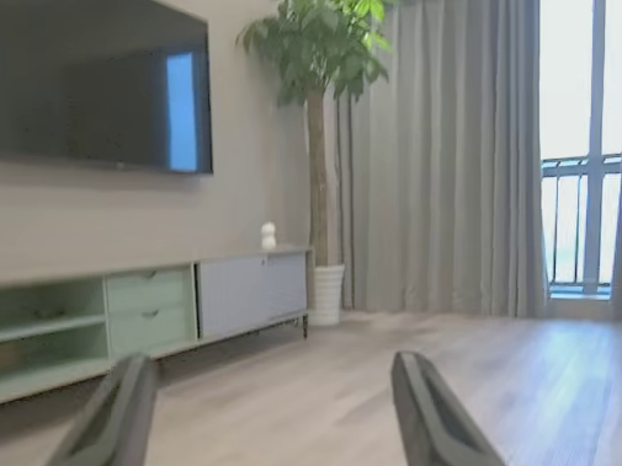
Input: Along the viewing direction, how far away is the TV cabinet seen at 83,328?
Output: 2.04 metres.
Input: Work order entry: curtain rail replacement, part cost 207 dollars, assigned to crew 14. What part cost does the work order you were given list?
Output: 207 dollars
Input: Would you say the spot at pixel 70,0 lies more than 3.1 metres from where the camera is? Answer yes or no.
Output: No.
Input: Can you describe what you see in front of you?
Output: I see a living room with a wall-mounted TV above a low cabinet, a tall potted plant in the corner, and grey curtains beside a bright window.
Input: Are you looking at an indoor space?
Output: Yes, it's indoors.
